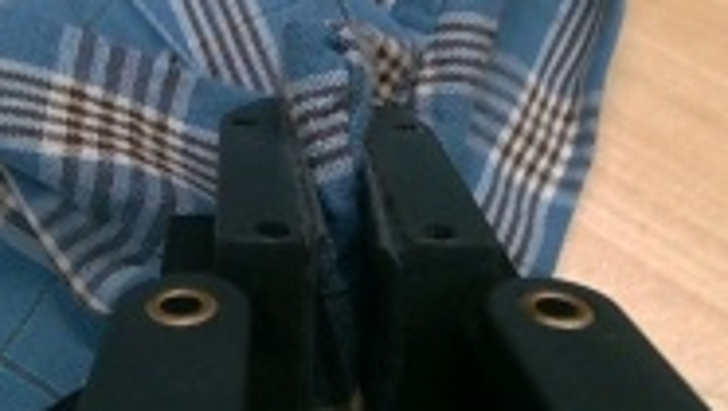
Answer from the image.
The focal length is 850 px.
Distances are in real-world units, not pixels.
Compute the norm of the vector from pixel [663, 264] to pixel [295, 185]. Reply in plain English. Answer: ~7.3 cm
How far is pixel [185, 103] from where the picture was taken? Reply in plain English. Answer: It's roughly 9.8 cm from the lens.
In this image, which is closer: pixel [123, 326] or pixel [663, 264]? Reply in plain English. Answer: Pixel [123, 326] is the nearer one.
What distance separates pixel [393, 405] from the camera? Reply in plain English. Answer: 7.8 cm from the camera.
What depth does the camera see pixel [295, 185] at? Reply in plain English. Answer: Around 8.3 cm.
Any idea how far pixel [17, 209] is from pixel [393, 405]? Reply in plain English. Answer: The distance is about 4.6 cm.
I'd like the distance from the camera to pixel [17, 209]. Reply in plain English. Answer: 9.1 cm or so.
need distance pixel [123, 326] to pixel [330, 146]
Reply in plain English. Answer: About 3.9 cm apart.
